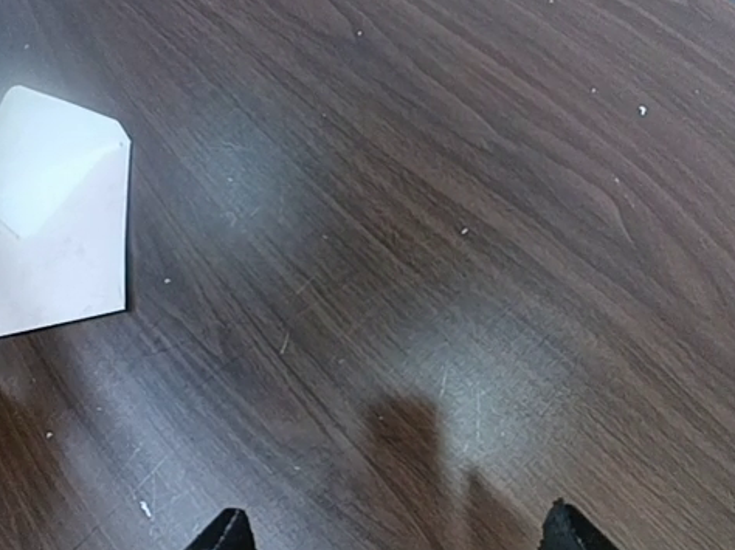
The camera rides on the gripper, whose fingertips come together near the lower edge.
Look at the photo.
<question>Determine the lateral and vertical displacement of the end effector required to align it with the envelope in the end effector's frame.</question>
<answer>Left by 23.5 cm and up by 1.4 cm</answer>
<question>Depth to the envelope, please.</question>
<answer>About 30.2 cm</answer>
